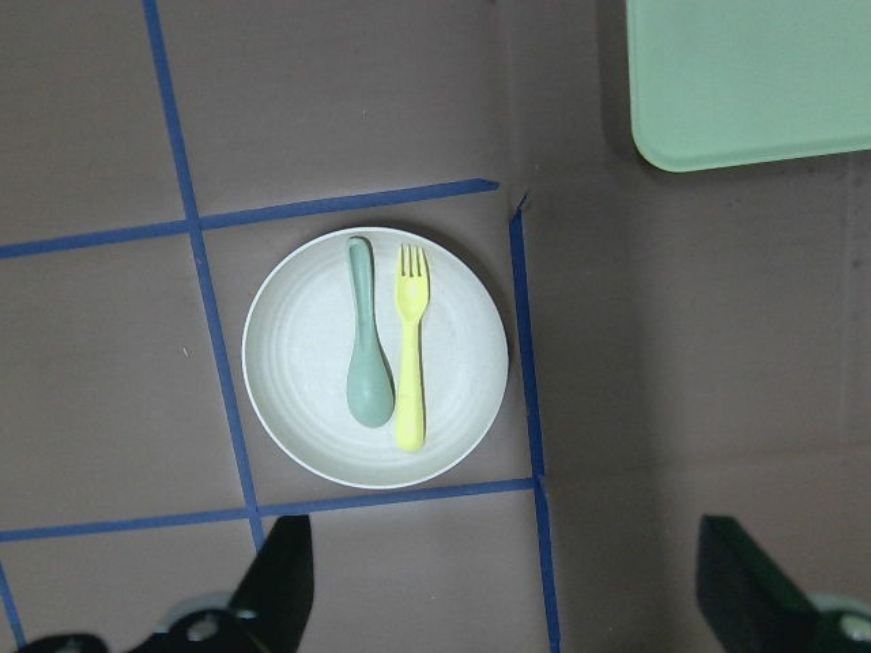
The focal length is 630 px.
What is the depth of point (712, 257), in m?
0.478
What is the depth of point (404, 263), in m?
0.484
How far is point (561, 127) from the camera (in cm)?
46.4
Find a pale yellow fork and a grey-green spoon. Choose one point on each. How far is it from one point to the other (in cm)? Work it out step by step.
Pale yellow fork: at (408, 363), depth ≈ 49.9 cm
Grey-green spoon: at (366, 363), depth ≈ 50.1 cm
Gap in the image plane ≈ 3.4 cm
Depth gap = 50.1 - 49.9 = 0.2 cm
Straight-line distance = sqrt(gap in the image plane^2 + depth gap^2) = sqrt(3.4^2 + 0.2^2) = 3.4 cm
